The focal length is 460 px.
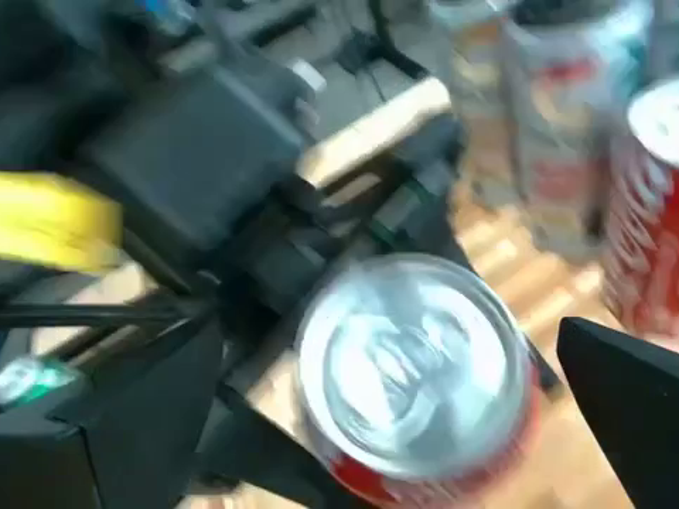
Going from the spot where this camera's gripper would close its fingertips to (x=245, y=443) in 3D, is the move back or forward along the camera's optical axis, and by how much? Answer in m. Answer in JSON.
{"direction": "forward", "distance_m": 0.033}

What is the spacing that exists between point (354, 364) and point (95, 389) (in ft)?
0.244

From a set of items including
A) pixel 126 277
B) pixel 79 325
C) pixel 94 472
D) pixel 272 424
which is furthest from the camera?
pixel 126 277

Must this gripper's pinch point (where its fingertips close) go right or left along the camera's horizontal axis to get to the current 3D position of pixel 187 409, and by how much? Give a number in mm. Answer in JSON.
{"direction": "left", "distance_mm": 44}

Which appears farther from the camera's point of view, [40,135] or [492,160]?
[492,160]

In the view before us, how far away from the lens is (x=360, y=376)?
0.128 meters

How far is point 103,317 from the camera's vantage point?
58.2 cm

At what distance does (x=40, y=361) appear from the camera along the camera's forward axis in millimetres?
495

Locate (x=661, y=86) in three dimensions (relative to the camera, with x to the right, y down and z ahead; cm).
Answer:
(13.5, -7.0, 18.4)

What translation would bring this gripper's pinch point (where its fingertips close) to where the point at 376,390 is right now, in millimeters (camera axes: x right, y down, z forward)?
(-5, 19, 17)

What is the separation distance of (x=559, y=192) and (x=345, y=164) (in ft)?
1.588

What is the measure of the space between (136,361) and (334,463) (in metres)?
0.069

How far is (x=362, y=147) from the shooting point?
0.718 m

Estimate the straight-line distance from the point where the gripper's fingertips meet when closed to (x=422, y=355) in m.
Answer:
0.023

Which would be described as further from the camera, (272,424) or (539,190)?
(539,190)

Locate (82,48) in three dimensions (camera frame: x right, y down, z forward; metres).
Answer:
(-0.073, -0.059, 0.133)

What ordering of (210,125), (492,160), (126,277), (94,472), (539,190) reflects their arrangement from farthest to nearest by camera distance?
(126,277) > (492,160) > (539,190) > (210,125) > (94,472)

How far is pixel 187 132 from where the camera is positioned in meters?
0.121

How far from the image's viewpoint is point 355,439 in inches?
4.74

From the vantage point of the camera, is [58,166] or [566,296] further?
[566,296]

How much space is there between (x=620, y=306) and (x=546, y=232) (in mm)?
62

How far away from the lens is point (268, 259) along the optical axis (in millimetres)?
161

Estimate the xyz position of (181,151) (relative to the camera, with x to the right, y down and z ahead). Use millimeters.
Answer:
(-41, -27, 120)

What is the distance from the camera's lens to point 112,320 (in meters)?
0.588

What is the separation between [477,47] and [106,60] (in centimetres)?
17.9

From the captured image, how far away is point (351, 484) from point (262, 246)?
82 mm

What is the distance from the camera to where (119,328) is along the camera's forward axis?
25.53 inches
